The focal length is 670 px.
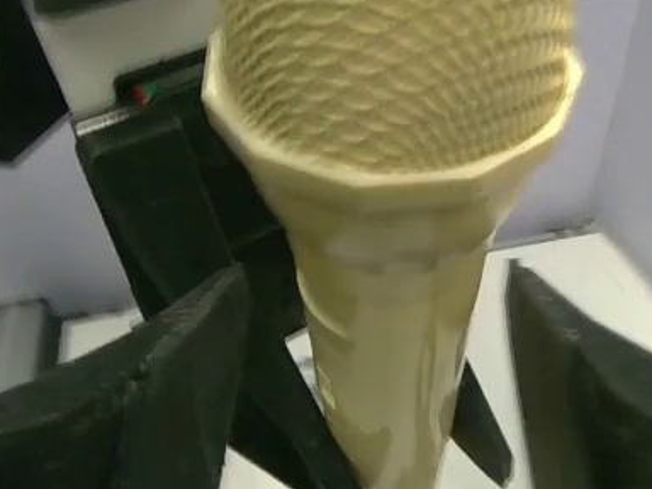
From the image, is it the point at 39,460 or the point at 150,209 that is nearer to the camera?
the point at 39,460

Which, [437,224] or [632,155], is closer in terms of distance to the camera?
[437,224]

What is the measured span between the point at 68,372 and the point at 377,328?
51 millimetres

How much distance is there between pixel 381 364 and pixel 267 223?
0.233 ft

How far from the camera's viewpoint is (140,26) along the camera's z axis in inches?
5.91

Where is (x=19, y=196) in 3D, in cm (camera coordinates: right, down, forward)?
(-32.9, -5.4, 75.8)

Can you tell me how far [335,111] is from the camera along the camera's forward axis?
0.279 feet

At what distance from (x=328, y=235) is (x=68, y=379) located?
40 mm

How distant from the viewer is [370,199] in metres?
0.090

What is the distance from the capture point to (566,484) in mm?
97

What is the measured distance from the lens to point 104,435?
0.276ft

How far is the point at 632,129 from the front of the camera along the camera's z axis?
0.824 meters

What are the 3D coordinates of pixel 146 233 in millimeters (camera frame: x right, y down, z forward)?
(-39, -3, 153)

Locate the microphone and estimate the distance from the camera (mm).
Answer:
(401,73), 80 mm

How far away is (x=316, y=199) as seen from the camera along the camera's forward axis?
9.4 centimetres

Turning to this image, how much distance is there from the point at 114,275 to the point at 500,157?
81.7 cm

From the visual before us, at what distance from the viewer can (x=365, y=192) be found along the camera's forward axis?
0.089 metres

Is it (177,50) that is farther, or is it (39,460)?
(177,50)
